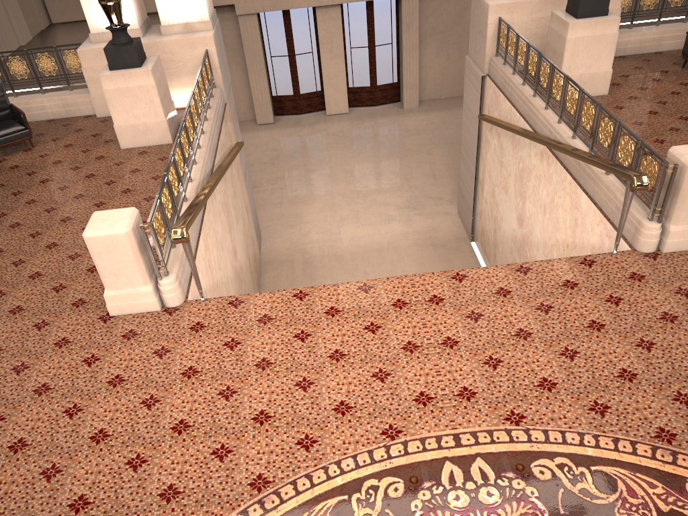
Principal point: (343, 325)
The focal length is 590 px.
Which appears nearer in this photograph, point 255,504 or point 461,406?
point 255,504

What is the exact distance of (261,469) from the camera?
149 inches

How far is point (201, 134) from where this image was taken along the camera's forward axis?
7334 millimetres

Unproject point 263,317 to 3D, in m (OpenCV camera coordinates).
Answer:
(-0.67, -0.07, 4.97)

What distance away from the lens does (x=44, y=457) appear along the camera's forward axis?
4.02 m

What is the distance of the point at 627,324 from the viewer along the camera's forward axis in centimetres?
454

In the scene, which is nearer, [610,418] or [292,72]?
[610,418]

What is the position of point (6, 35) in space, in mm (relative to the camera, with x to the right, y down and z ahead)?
(-6995, -6009, 12264)

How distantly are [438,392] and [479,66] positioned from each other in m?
6.97

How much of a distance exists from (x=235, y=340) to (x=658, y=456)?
310 cm

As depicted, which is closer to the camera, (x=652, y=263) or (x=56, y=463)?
(x=56, y=463)

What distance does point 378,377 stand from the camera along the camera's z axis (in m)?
4.34

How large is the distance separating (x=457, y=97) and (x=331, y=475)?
15.1 m

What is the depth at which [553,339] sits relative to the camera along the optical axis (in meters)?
4.48

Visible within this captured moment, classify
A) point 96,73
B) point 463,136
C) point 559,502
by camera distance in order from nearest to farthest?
point 559,502
point 96,73
point 463,136

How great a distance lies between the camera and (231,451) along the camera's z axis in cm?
393

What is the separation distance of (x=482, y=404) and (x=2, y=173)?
22.8 ft

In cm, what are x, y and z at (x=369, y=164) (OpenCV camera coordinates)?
(60, -373, 1371)

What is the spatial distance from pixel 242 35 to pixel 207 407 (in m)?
13.0

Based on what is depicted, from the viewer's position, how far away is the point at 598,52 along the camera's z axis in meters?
7.67

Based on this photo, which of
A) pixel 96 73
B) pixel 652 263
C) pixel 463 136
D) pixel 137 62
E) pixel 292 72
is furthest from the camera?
pixel 292 72

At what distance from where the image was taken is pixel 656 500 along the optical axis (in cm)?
341

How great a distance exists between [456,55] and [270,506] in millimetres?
15214
